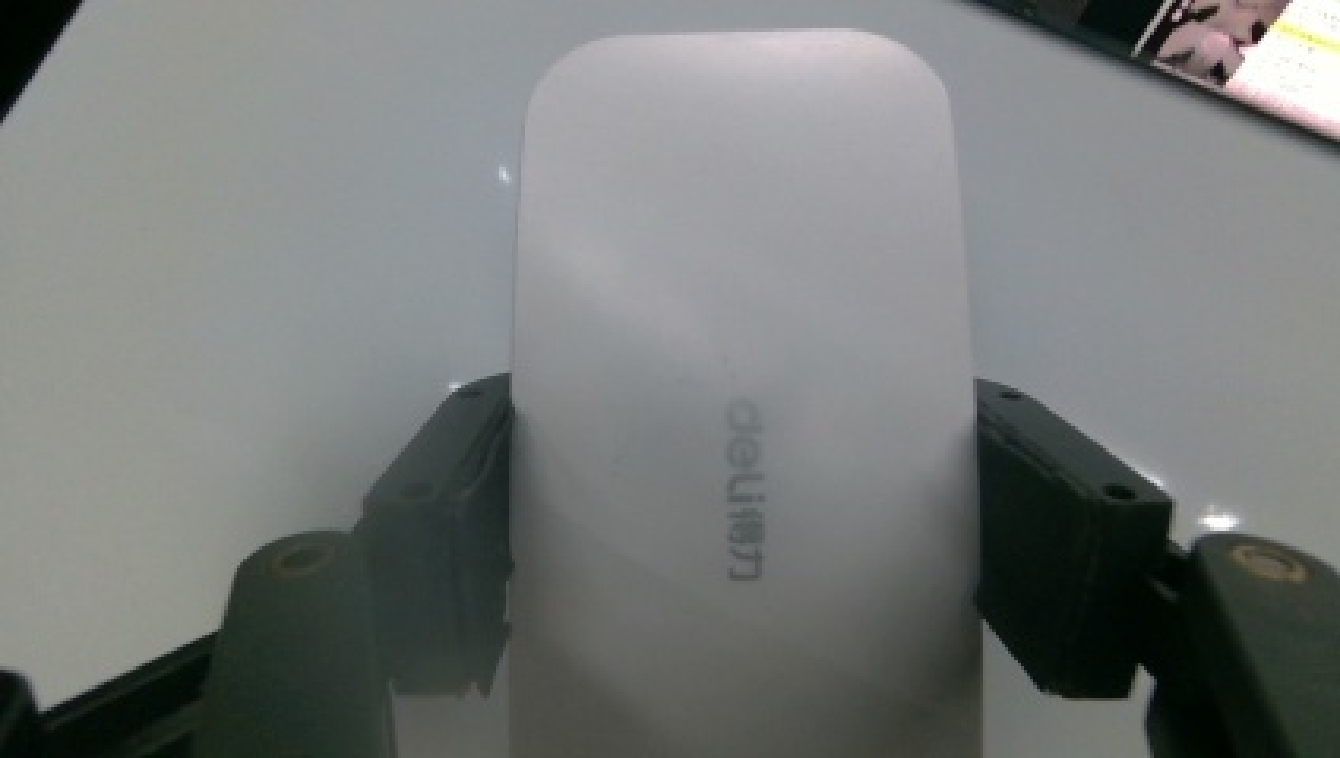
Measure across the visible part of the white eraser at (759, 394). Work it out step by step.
Actual size ≈ 5.8 cm
Endpoints: (513, 394), (971, 394)
Size in the image = 971 - 513 = 458 px
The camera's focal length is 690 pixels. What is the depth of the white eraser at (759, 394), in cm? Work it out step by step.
Depth = focal length * actual size / size in the image = 690 * 5.8 / 458 = 8.7 cm
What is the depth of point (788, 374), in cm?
8.7
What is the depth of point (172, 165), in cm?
18.8
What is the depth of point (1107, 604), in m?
0.069
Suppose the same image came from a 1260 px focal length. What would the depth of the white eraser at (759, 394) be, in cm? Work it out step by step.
Depth = focal length * actual size / size in the image = 1260 * 5.8 / 458 = 16.0 cm
